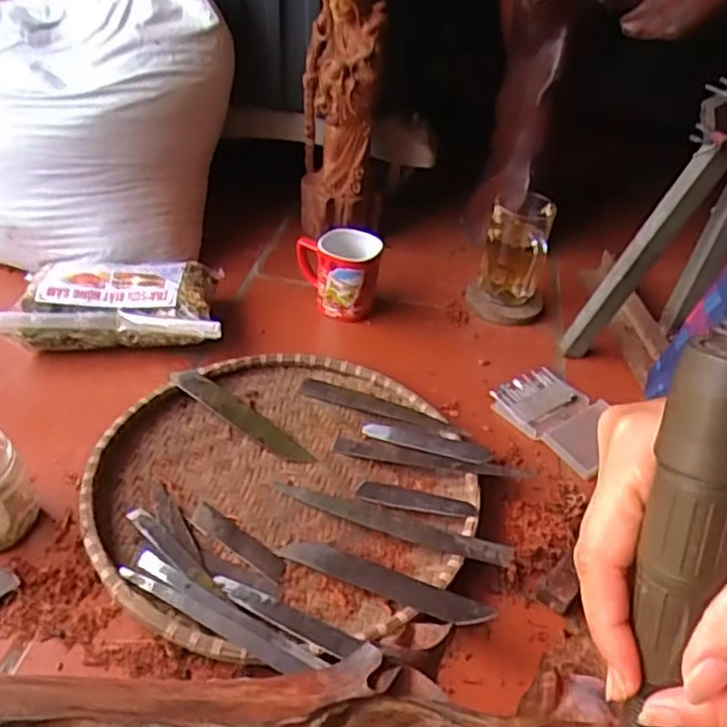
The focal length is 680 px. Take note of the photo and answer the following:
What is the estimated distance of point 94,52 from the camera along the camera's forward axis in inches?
33.95

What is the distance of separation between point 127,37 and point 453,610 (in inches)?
30.85

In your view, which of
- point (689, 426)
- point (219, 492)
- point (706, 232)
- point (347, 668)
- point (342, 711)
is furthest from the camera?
point (706, 232)

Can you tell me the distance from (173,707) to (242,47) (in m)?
0.938

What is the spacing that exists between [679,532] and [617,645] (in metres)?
0.047

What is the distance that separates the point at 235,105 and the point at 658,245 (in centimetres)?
63.3

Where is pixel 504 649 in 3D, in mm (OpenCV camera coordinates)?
(109, 220, 526)

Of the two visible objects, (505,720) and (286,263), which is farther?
(286,263)

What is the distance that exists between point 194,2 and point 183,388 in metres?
0.523

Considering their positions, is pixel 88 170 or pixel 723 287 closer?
pixel 723 287

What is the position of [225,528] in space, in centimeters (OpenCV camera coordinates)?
(-12.0, 14.3, 59.1)

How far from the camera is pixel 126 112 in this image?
825 millimetres

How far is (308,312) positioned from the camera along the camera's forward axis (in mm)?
854

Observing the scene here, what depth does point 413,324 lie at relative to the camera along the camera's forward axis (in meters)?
0.854

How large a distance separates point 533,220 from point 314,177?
333 mm

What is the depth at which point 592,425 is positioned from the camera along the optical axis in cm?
70.8

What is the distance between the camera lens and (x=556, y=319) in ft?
2.900

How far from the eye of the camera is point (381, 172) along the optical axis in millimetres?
1087

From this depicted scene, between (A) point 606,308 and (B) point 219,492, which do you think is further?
(A) point 606,308

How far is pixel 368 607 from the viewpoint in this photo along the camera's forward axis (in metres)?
0.539

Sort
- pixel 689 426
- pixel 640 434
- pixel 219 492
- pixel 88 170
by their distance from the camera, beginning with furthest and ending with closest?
1. pixel 88 170
2. pixel 219 492
3. pixel 640 434
4. pixel 689 426

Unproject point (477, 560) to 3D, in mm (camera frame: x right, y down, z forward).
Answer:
(93, 161, 560)

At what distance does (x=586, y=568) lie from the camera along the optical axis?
0.730ft
